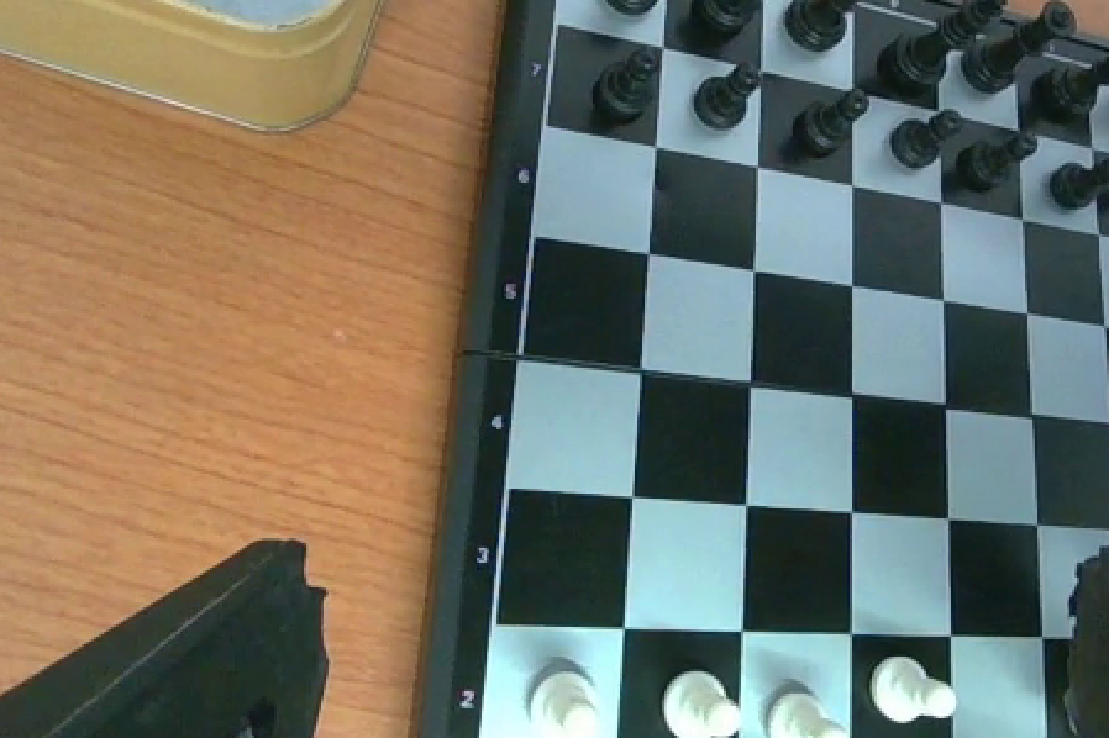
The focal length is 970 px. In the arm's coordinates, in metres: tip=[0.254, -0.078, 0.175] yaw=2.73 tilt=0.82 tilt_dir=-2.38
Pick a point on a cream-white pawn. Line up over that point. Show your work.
Cream-white pawn: pixel (801, 731)
Where the gripper would land: (463, 579)
Error right in the image ≈ 0.082 m
Error up in the image ≈ -0.036 m
Image right, in the arm's axes = (cos(yaw), sin(yaw)) = (cos(2.73), sin(2.73)) = (-0.916, 0.400)
Image up, in the arm's axes = (-sin(yaw), cos(yaw)) = (-0.400, -0.916)
Move = error right × image right + error up × image up = 0.082 × (-0.916, 0.400) + (-0.036) × (-0.400, -0.916) = (-0.061, 0.066) m
Goal = tip + move = (0.254, -0.078) + (-0.061, 0.066) = (0.193, -0.012) m
Distance to move = √((-0.061)² + 0.066²) = 0.090 m
Lined up before the move (within 0.02 m)? 0.090 ≥ 0.02, so no
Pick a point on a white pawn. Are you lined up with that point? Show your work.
White pawn: pixel (697, 707)
Where the gripper would land: (463, 579)
Error right in the image ≈ 0.055 m
Error up in the image ≈ -0.029 m
Image right, in the arm's axes = (cos(yaw), sin(yaw)) = (cos(2.73), sin(2.73)) = (-0.916, 0.400)
Image up, in the arm's axes = (-sin(yaw), cos(yaw)) = (-0.400, -0.916)
Move = error right × image right + error up × image up = 0.055 × (-0.916, 0.400) + (-0.029) × (-0.400, -0.916) = (-0.039, 0.049) m
Goal = tip + move = (0.254, -0.078) + (-0.039, 0.049) = (0.215, -0.029) m
Distance to move = √((-0.039)² + 0.049²) = 0.063 m
Lined up (within 0.02 m)? 0.063 ≥ 0.02, so no
